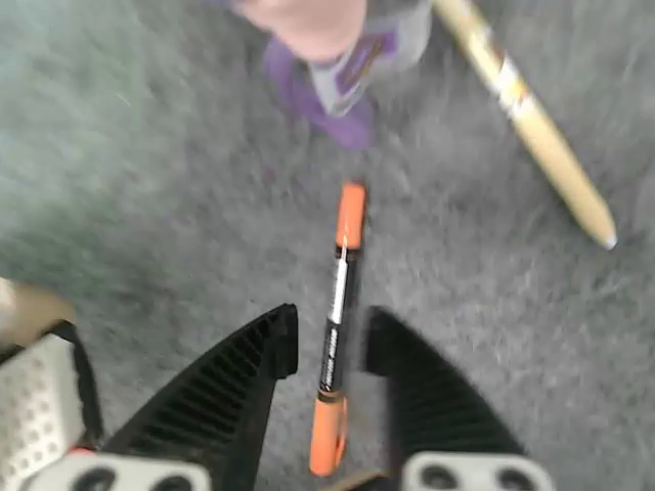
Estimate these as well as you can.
Prompt: depth of pixel (189, 149)
Report lengths in centimeters.
Response: It's roughly 20.0cm from the lens.

Prompt: How far does pixel (569, 386) lie from the point of view of this shot? Report lengths in centimeters.
Response: 21.2cm, roughly.

Prompt: Please tell me the depth of pixel (53, 224) as seen from the camera. Report lengths in centimeters.
Response: Close to 21.0cm.

